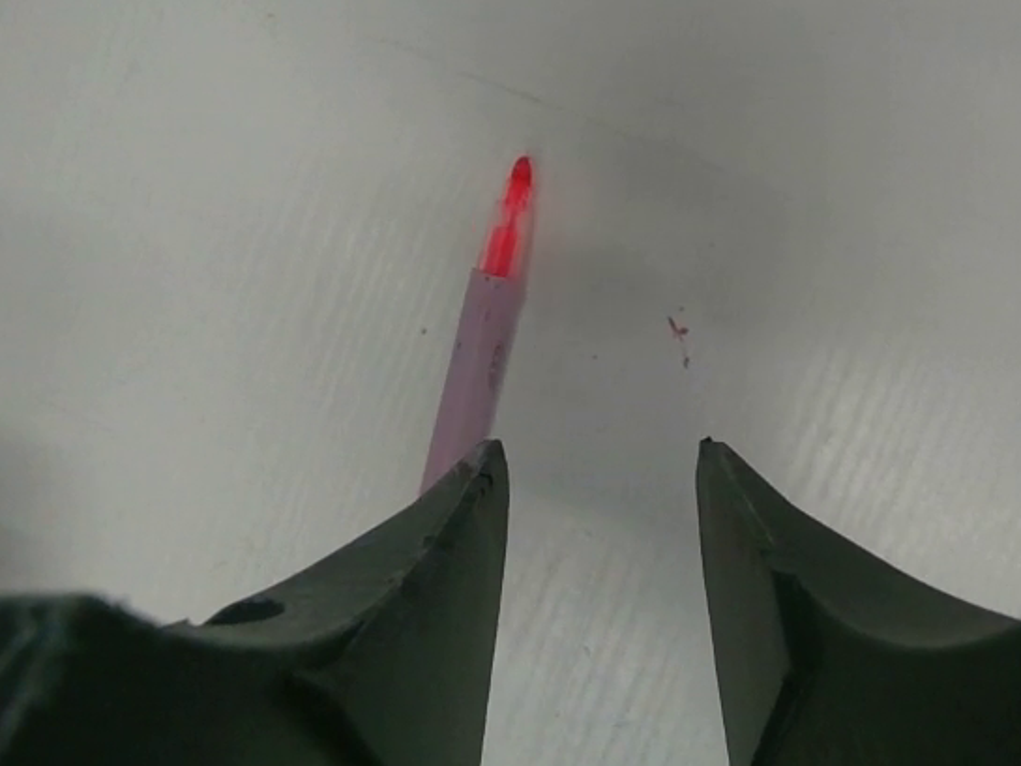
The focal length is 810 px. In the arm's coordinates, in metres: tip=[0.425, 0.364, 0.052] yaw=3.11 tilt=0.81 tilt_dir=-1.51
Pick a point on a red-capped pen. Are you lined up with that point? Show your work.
Red-capped pen: pixel (491, 304)
Where the gripper would land if lowered straight down: (621, 427)
Gap right in the image ≈ -0.029 m
Gap up in the image ≈ 0.027 m
Image right, in the arm's axes = (cos(yaw), sin(yaw)) = (cos(3.11), sin(3.11)) = (-1.000, 0.032)
Image up, in the arm's axes = (-sin(yaw), cos(yaw)) = (-0.032, -1.000)
Move = gap right × image right + gap up × image up = -0.029 × (-1.000, 0.032) + 0.027 × (-0.032, -1.000) = (0.028, -0.028) m
New position = tip + move = (0.425, 0.364) + (0.028, -0.028) = (0.453, 0.336) m
Length of the move = √(0.028² + (-0.028)²) = 0.040 m
Lined up (within 0.02 m)? 0.040 ≥ 0.02, so no
